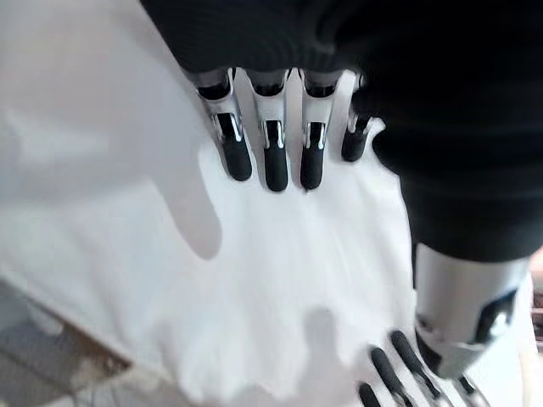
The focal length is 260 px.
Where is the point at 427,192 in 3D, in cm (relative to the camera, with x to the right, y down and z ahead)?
(3.4, -0.6, 6.1)

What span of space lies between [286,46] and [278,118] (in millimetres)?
84

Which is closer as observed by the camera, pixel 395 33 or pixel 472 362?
pixel 395 33

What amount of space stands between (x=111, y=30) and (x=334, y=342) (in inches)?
10.22

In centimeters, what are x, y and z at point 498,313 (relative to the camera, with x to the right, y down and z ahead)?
(5.6, 2.4, 6.8)

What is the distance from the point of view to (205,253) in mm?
186

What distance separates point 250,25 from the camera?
0.063 m

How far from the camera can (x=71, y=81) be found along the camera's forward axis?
0.517 feet

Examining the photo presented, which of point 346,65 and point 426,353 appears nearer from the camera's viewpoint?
point 346,65

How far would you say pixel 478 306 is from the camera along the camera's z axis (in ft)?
0.224

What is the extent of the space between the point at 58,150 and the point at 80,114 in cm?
2.6

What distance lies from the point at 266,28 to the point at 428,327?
95mm

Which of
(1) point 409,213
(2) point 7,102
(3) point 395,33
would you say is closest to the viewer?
(3) point 395,33

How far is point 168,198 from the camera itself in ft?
0.575

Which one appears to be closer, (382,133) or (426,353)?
(382,133)

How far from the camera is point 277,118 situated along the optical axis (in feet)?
0.487

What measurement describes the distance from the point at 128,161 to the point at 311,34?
5.86 inches

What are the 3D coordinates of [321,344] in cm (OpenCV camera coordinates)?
(3.4, 9.9, 20.8)

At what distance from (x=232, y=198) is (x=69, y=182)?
0.325 feet

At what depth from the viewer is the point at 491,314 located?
0.224 ft

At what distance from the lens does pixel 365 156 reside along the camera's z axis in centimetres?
19.3

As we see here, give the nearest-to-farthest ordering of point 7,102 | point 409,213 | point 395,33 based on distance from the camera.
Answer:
point 395,33 < point 409,213 < point 7,102

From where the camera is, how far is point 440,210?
0.061 metres
